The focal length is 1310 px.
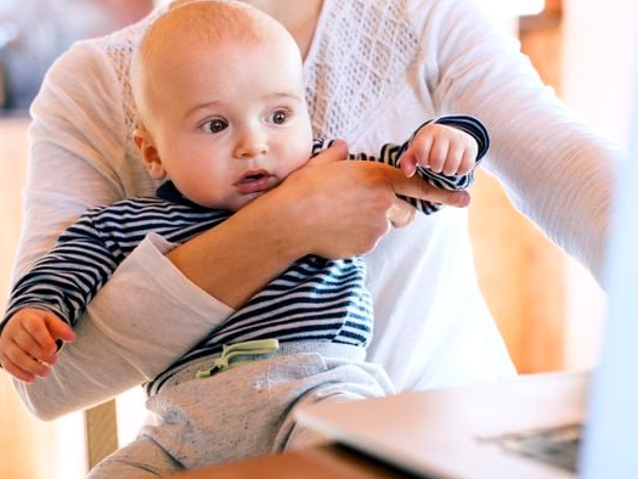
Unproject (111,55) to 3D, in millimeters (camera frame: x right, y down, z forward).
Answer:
(-246, -218, 1545)

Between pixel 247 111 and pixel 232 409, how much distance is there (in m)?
0.30

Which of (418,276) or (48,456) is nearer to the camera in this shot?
(418,276)

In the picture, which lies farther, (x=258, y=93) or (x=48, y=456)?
(x=48, y=456)

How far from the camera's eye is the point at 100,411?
1558 millimetres

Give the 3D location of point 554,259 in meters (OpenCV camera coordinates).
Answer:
(0.64, 0.05, 3.59)

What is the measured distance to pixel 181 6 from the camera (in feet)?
4.53

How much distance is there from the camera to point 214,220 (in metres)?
1.35

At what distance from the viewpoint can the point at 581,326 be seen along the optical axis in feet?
11.5

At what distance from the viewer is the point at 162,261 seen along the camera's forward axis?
48.9 inches

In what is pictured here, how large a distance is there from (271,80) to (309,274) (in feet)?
0.64

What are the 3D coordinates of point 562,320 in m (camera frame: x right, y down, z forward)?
(0.66, 0.22, 3.58)

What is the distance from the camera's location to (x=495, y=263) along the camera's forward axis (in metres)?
3.63

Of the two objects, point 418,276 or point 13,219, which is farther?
point 13,219

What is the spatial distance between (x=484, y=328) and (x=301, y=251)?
41 centimetres

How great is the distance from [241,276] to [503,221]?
245 cm

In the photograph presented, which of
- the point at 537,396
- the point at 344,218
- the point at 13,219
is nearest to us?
the point at 537,396

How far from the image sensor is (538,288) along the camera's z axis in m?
3.65

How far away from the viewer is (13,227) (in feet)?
11.2

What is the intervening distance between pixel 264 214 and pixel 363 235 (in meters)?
0.10

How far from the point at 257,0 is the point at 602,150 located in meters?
0.49

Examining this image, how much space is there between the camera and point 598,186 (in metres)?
1.29

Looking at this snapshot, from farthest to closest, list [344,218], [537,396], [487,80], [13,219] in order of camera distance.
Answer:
[13,219], [487,80], [344,218], [537,396]
